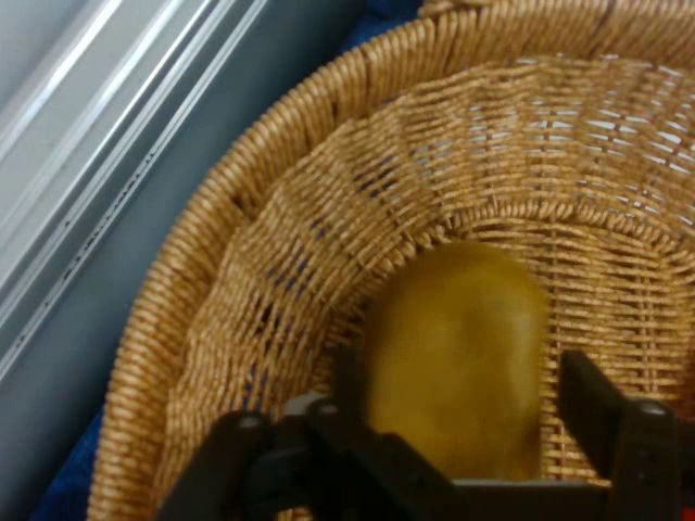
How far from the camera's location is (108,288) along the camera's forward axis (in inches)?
16.72

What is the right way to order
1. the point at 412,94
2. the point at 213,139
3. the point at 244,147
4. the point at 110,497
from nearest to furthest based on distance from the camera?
the point at 110,497
the point at 244,147
the point at 412,94
the point at 213,139

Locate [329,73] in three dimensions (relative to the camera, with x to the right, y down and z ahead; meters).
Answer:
(-0.005, -0.053, 0.187)

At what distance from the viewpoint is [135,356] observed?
166 mm

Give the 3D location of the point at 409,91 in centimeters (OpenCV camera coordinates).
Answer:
(1.9, -5.2, 20.5)

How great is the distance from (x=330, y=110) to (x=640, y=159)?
0.12 m

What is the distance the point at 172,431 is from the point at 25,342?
0.23 metres

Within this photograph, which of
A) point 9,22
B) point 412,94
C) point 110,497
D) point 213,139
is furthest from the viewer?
point 213,139

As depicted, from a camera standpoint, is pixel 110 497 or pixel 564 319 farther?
pixel 564 319

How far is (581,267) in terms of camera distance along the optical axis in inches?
9.74

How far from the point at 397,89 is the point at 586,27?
0.192ft

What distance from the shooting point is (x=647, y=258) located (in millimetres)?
247

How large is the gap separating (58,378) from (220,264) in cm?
29.0

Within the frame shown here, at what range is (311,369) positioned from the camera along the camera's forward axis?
234 mm

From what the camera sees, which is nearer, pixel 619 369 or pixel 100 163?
pixel 619 369

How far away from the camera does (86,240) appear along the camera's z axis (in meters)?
0.37

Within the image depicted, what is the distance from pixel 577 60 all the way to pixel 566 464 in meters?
0.14

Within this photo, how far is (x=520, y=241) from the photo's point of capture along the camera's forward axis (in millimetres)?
247

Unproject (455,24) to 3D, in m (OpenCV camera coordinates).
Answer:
(0.031, -0.068, 0.190)

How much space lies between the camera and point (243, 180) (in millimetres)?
185

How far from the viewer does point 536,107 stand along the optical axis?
22.4 centimetres

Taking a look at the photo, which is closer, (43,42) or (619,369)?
(619,369)

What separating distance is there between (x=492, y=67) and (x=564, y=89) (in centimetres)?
2.9
